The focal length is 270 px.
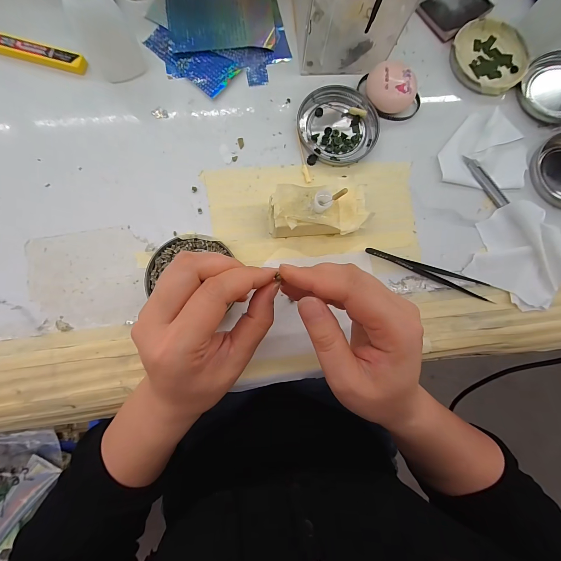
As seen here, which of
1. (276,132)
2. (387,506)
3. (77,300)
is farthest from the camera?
(276,132)

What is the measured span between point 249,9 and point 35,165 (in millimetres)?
258

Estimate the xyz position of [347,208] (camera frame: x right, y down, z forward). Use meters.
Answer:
(0.056, -0.060, 0.224)

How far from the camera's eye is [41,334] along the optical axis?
230 millimetres

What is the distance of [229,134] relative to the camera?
26.0cm

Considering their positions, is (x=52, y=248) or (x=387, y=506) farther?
(x=52, y=248)

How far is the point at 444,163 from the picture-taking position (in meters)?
0.27

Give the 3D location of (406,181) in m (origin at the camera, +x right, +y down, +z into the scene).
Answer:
(0.125, -0.098, 0.266)

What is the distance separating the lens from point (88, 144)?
9.98 inches

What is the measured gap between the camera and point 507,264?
0.837 ft

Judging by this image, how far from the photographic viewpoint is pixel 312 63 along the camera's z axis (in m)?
0.27

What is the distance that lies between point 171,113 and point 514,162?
0.35 metres

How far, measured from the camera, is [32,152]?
0.25 metres

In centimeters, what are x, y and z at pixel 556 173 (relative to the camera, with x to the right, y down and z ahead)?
(29.9, -11.6, 28.9)

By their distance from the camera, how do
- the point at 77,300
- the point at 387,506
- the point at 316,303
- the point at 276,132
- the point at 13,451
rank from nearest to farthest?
1. the point at 316,303
2. the point at 387,506
3. the point at 77,300
4. the point at 276,132
5. the point at 13,451

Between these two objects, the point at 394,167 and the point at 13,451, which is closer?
the point at 394,167

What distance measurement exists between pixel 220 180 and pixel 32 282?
18.9 cm

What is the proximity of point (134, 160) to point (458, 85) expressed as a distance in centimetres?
33.9

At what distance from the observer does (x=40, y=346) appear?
0.23m

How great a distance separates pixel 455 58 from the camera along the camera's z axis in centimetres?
28.3

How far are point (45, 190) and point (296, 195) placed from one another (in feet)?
0.75

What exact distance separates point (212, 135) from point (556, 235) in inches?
13.02

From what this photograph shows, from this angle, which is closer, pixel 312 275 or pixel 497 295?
pixel 312 275
